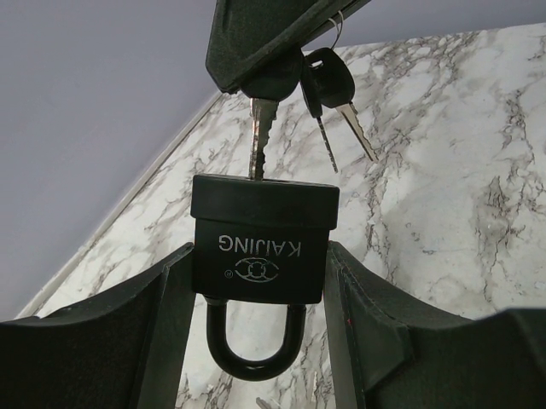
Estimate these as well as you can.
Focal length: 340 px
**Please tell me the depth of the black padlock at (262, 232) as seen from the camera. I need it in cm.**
It's roughly 12.4 cm from the lens.

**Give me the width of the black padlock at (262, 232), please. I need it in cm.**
5.0 cm wide.

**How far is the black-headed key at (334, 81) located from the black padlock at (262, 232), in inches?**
That's roughly 2.9 in.

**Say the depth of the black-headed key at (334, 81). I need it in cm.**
Estimated at 14.6 cm.

